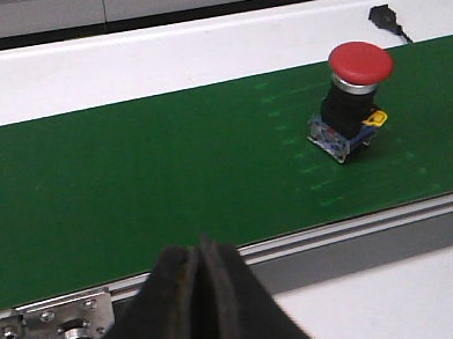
**Question:** Suppose a coordinate system puts the green conveyor belt located at (4, 218) at a lower x than the red button located at (362, 63). Toward which image side, right or left, does x increase?
**Answer:** Right

**Question:** An arrow drawn on the photo from the green conveyor belt located at (4, 218) to the red button located at (362, 63) points which way horizontally, right or left?
**Answer:** Right

